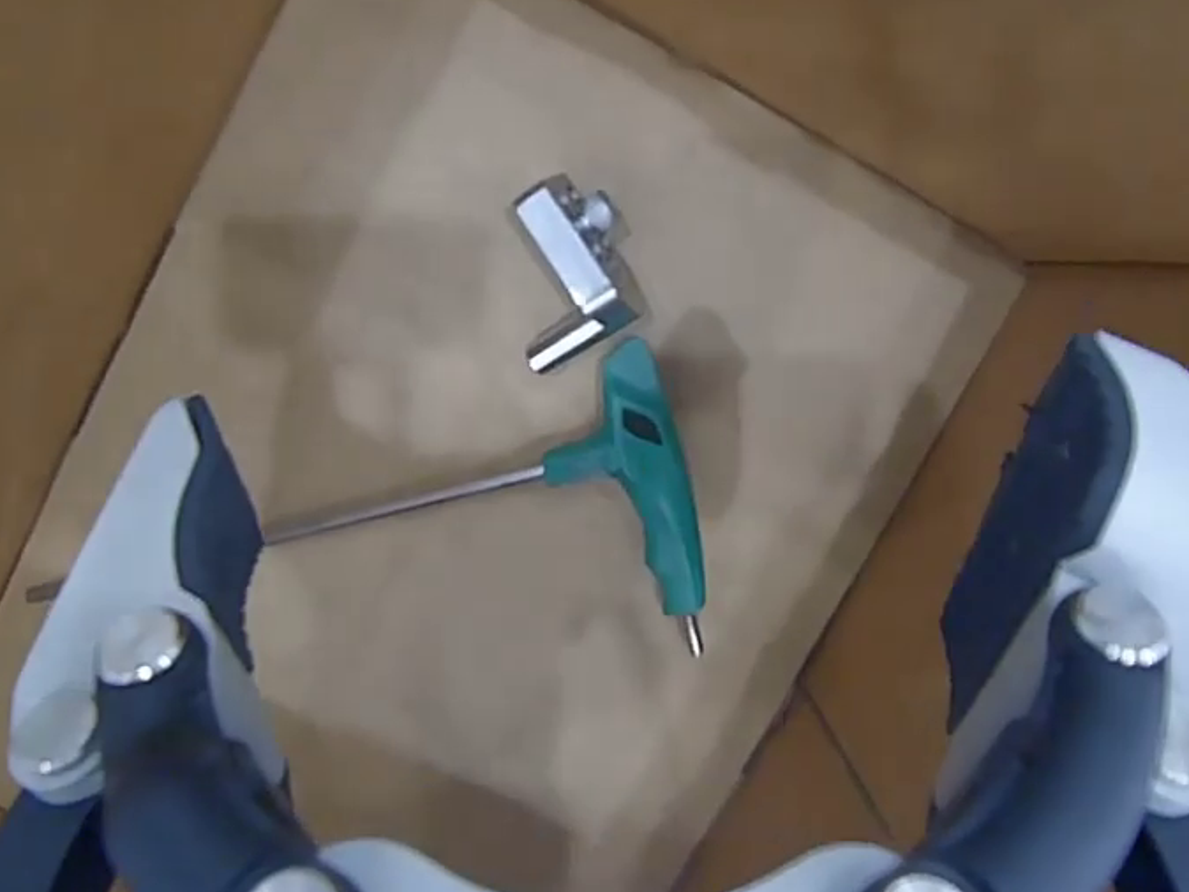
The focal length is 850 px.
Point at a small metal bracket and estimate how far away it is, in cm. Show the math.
Pixel: (572, 231)
Edge pixels: (541, 181), (589, 347)
Size in pixels = √((589 - 541)² + (347 - 181)²) = 173 px
True size ≈ 4.5 cm
Depth = focal length × true size / size in pixels = 850 × 4.5 / 173 = 22.1 cm
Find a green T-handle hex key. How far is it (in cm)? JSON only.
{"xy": [635, 450], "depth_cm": 22.3}
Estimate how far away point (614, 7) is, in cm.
21.5
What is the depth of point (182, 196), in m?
0.21
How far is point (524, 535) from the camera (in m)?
0.24
